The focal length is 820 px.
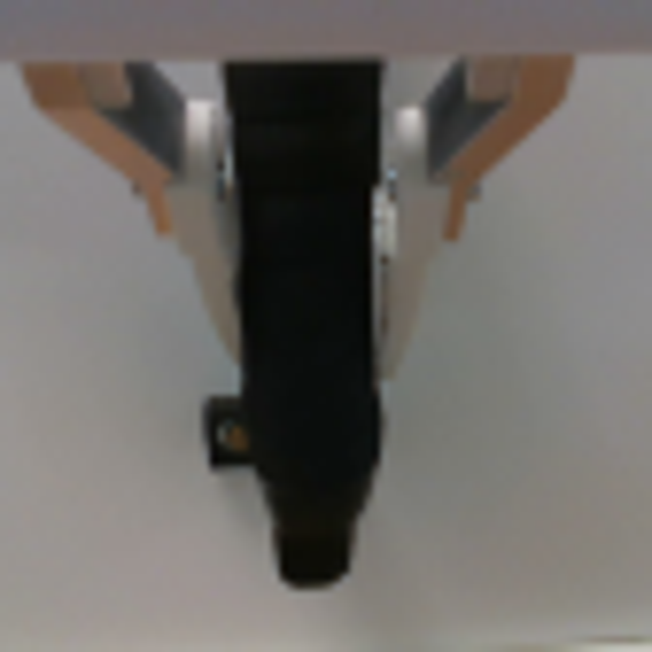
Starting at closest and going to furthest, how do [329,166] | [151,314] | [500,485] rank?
[329,166] < [151,314] < [500,485]

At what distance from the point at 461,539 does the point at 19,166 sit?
0.173m

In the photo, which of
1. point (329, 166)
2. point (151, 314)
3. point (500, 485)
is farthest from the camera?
point (500, 485)

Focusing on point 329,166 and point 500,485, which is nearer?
point 329,166

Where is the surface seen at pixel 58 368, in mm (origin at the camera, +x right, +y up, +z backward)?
(-79, -12, -235)

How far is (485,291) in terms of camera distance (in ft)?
0.768

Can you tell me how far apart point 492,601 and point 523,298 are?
0.107 metres

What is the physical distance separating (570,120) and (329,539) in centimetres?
12.8

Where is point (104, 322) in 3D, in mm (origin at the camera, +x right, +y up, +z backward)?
(-65, 1, -231)

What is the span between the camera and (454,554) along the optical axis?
26.6 cm

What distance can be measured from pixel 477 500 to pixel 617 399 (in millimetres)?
53

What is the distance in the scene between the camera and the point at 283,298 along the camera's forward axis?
0.164 metres

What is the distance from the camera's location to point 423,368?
241 mm

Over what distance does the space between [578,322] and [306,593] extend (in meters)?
0.123

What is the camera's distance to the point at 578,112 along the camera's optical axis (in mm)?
221

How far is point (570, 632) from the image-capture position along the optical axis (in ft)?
0.923

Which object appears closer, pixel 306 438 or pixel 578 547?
pixel 306 438

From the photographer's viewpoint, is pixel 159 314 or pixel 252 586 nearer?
pixel 159 314

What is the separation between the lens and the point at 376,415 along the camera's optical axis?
0.170 metres

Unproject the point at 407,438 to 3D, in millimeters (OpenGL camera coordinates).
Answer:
(23, -34, -250)

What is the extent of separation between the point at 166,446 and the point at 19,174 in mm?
88

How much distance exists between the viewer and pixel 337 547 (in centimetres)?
18.1

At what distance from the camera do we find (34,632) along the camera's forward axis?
264 mm
